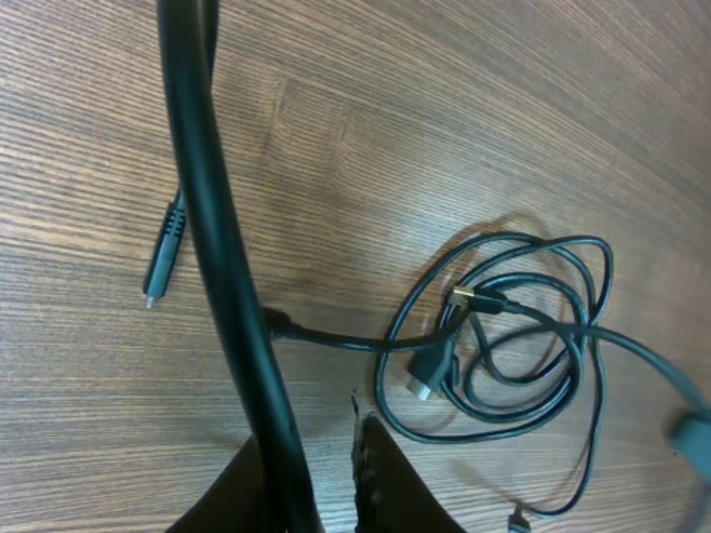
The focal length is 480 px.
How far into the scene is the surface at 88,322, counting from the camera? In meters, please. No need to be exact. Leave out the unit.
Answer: 0.20
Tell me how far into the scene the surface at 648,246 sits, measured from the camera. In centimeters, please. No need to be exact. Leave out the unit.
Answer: 43
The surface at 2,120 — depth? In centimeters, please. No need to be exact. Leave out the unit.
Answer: 17
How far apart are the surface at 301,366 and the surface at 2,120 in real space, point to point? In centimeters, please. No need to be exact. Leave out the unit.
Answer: 17
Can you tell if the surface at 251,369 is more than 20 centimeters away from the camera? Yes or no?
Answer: No.
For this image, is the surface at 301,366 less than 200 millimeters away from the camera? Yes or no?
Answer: No.
